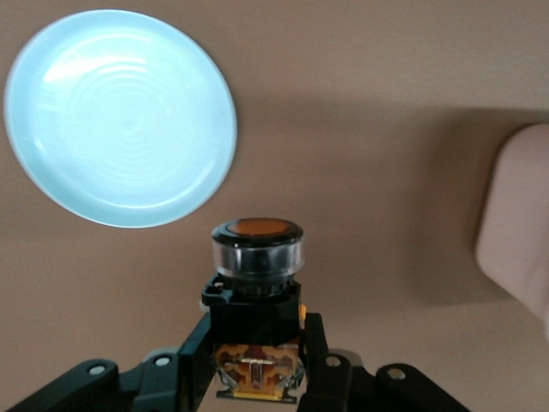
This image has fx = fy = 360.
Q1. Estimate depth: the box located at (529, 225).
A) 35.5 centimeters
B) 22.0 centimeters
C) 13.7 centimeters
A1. A) 35.5 centimeters

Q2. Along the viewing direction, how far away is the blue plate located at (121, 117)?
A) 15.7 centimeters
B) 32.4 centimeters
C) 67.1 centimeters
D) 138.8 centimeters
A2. B) 32.4 centimeters

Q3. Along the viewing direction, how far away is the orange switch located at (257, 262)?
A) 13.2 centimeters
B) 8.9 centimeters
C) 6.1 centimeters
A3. A) 13.2 centimeters

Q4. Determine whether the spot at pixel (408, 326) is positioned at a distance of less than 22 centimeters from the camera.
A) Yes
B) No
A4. B) No

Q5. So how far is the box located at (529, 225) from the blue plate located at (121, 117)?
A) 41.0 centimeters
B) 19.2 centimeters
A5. A) 41.0 centimeters

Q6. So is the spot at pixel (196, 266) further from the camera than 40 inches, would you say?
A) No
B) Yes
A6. A) No

